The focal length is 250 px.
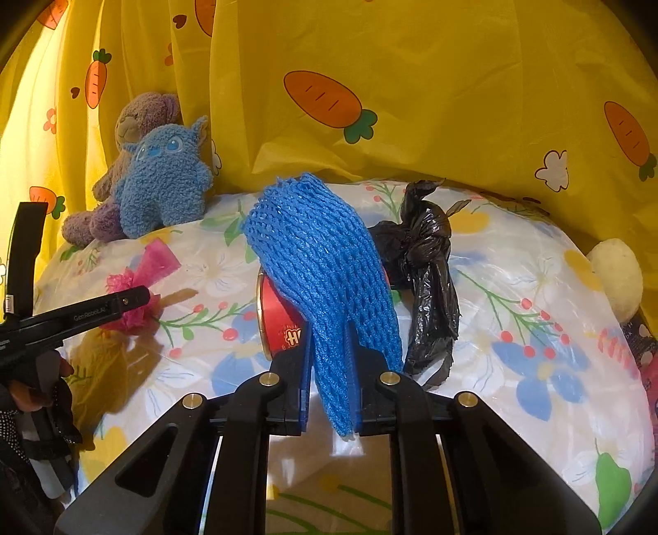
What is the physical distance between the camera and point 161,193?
0.329 m

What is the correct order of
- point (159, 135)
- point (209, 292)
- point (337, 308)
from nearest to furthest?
1. point (337, 308)
2. point (209, 292)
3. point (159, 135)

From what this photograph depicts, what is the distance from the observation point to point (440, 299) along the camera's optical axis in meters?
0.148

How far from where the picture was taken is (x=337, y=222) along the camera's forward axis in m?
0.136

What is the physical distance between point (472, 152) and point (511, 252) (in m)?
0.144

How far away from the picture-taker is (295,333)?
5.57 inches

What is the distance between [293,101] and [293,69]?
2.20 inches

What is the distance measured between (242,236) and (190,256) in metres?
0.075

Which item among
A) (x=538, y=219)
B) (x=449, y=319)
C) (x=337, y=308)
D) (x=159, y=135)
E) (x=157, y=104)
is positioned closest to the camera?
(x=337, y=308)

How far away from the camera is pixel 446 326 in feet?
0.479

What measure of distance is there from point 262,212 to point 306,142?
300 millimetres

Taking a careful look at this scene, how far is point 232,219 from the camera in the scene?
0.333 m

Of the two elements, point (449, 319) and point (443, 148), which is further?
point (443, 148)

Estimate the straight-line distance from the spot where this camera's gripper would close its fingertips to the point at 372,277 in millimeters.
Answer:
41

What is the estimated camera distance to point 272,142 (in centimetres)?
35.8

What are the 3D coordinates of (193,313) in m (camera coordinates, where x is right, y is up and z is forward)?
(-0.128, -0.042, 0.217)

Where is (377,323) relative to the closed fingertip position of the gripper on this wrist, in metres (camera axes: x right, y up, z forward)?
(0.027, 0.007, 0.006)

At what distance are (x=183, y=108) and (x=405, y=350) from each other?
533 mm

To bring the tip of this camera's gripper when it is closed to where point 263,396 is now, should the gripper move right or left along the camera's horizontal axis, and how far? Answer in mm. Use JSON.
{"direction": "left", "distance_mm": 20}

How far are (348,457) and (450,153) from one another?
358mm

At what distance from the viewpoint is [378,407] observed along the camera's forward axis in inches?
2.62

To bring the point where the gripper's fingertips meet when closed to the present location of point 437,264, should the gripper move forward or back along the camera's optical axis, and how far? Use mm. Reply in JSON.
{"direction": "forward", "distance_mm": 28}

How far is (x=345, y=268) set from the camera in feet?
0.426

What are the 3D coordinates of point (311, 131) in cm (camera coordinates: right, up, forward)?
(-2.6, 22.9, 37.8)

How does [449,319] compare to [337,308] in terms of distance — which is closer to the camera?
[337,308]

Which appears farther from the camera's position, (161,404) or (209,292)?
(209,292)

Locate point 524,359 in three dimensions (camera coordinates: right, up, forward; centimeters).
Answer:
(15.5, -7.1, 14.6)
